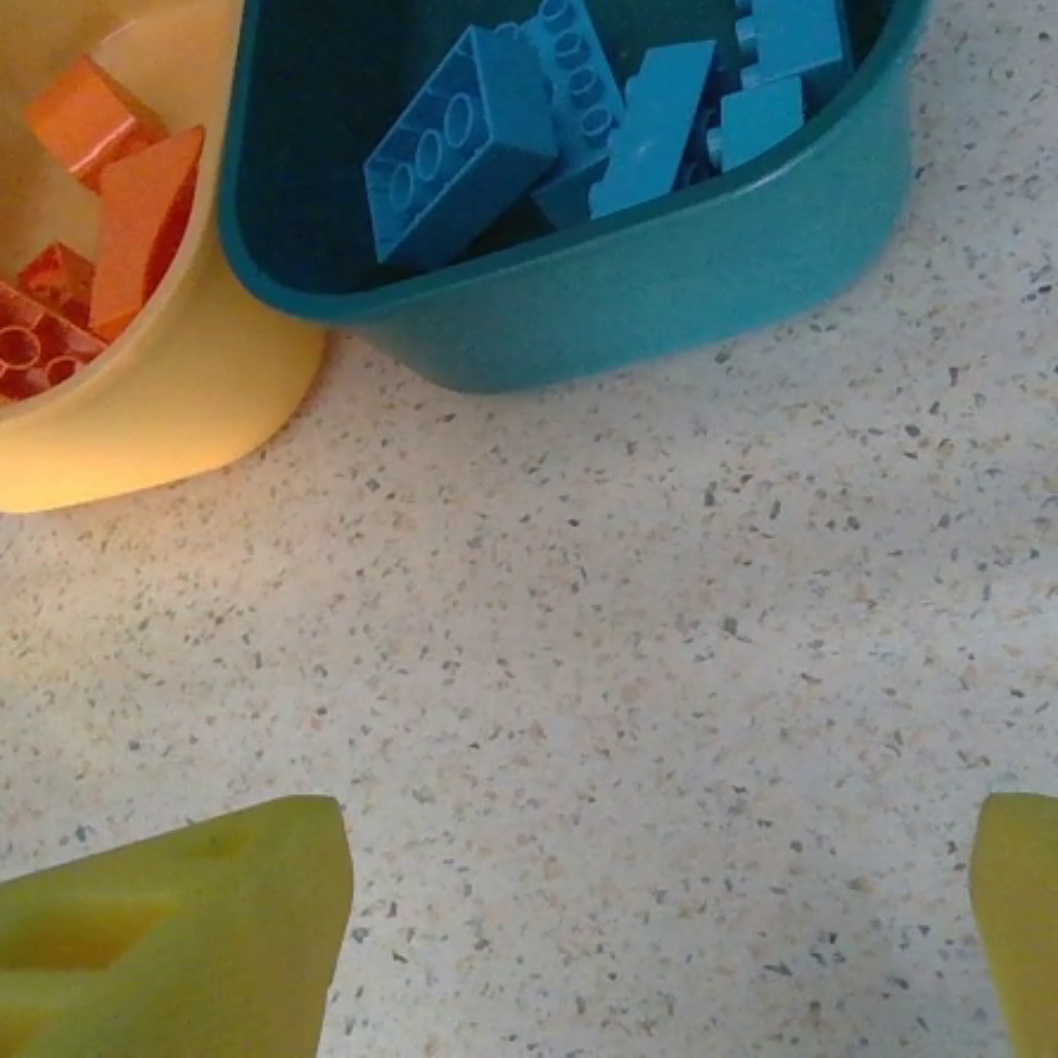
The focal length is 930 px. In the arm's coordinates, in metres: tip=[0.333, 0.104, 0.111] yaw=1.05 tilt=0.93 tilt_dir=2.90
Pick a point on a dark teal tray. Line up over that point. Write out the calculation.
Dark teal tray: at (359, 3)
Where the gripper would land: (841, 877)
Error right in the picture: about -0.116 m
Error up in the picture: about 0.250 m
Picture right, in the arm's axes = (cos(yaw), sin(yaw)) = (cos(1.05), sin(1.05)) = (0.498, 0.867)
Picture up, in the arm's axes = (-sin(yaw), cos(yaw)) = (-0.867, 0.498)
Move = error right * picture right + error up * picture up = -0.116 * (0.498, 0.867) + 0.250 * (-0.867, 0.498) = (-0.275, 0.024) m
Goal = tip + move = (0.333, 0.104) + (-0.275, 0.024) = (0.058, 0.128) m
Length of the move = sqrt((-0.275)^2 + 0.024^2) = 0.276 m
Lined up to begin with (within 0.02 m)? 0.276 >= 0.02, so no
